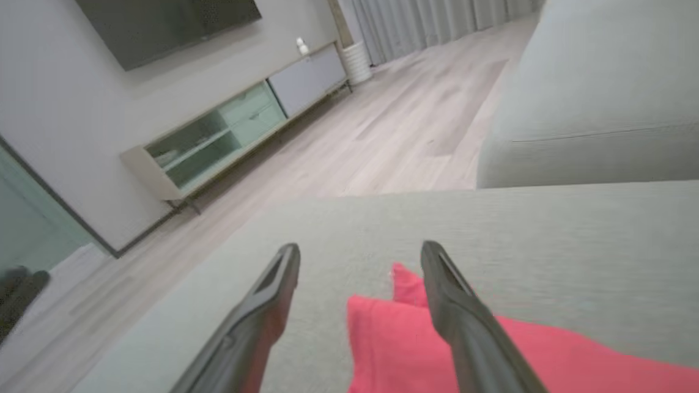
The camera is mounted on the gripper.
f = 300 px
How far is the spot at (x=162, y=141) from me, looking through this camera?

2.06 m

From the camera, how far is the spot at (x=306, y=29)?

3.11 m

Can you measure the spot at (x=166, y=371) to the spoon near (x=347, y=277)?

not visible

